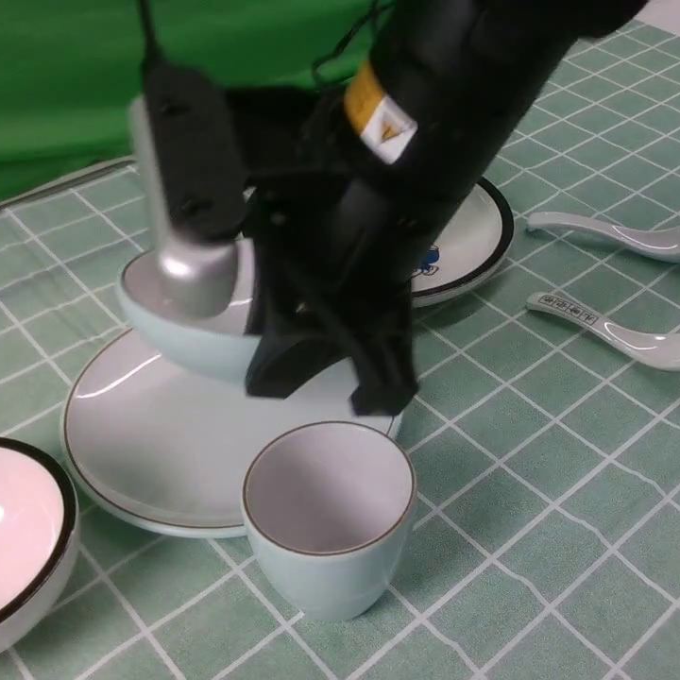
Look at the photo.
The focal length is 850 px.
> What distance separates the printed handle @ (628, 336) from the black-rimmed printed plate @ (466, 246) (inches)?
Roughly 5.3 in in a straight line.
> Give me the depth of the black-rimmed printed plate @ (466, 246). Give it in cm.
Somewhere near 60.2 cm.
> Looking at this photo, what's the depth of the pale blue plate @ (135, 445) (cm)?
45.2 cm from the camera.
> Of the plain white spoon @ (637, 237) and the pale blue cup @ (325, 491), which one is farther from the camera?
the plain white spoon
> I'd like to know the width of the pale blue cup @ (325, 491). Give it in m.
It measures about 0.069 m.
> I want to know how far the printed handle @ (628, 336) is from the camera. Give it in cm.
Looks like 54.2 cm.
